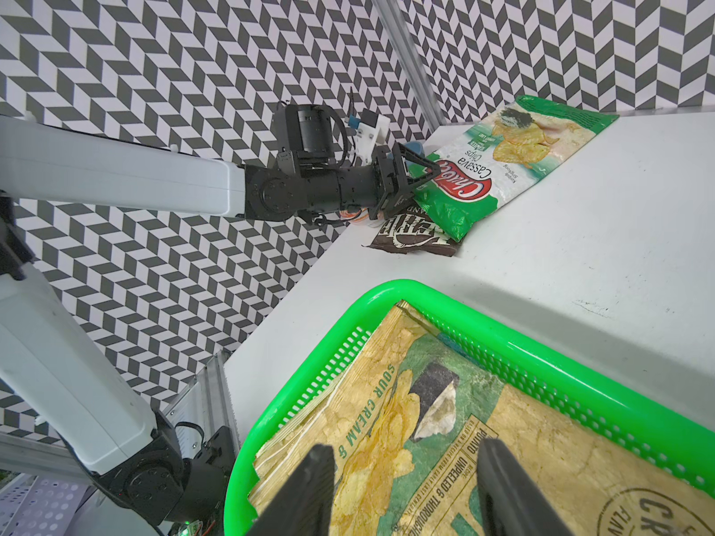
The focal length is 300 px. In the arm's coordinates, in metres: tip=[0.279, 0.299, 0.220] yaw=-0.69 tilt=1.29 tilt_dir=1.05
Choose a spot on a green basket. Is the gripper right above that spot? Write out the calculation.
Green basket: pixel (603, 412)
Where the gripper would land: (521, 535)
Offset right in the image ≈ 0.076 m
Offset up in the image ≈ 0.042 m
Image right, in the arm's axes = (cos(yaw), sin(yaw)) = (cos(-0.69), sin(-0.69)) = (0.771, -0.637)
Image up, in the arm's axes = (-sin(yaw), cos(yaw)) = (0.637, 0.771)
Move = offset right * image right + offset up * image up = 0.076 * (0.771, -0.637) + 0.042 * (0.637, 0.771) = (0.085, -0.016) m
New position = tip + move = (0.279, 0.299) + (0.085, -0.016) = (0.364, 0.283) m
Length of the move = sqrt(0.085^2 + (-0.016)^2) = 0.086 m
Lined up (within 0.02 m)? 0.086 >= 0.02, so no
